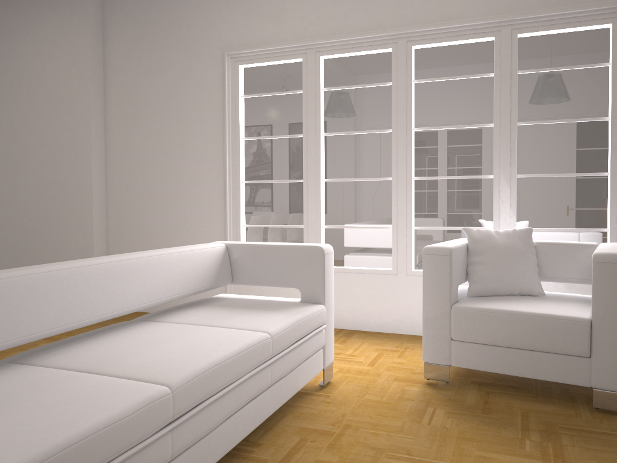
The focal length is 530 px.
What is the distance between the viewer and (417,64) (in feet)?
14.4

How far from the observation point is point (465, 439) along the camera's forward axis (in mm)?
2485

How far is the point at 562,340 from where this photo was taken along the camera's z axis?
2.83m

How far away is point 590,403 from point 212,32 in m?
4.25

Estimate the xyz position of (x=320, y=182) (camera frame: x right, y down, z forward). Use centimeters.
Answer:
(10, -33, 469)

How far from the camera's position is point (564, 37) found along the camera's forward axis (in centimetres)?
399

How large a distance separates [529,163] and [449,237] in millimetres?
835

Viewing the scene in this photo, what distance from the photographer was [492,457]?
230 centimetres

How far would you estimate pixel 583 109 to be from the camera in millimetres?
3958

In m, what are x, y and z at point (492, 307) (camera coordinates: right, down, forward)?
(1.05, 0.50, 3.04)

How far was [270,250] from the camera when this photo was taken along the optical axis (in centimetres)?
324

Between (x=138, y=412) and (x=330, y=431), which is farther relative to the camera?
(x=330, y=431)

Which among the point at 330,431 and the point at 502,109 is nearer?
the point at 330,431

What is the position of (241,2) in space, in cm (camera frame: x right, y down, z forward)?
(-61, -200, 490)

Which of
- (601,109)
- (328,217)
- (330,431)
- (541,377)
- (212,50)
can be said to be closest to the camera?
(330,431)

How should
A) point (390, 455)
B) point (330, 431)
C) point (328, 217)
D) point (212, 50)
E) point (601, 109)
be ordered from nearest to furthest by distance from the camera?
point (390, 455)
point (330, 431)
point (601, 109)
point (328, 217)
point (212, 50)

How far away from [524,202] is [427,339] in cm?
156

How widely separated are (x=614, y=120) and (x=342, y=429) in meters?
2.96

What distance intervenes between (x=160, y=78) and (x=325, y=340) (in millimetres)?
3366

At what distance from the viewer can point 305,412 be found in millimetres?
2818

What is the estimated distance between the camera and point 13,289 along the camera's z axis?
192 cm

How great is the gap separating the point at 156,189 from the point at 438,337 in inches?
129
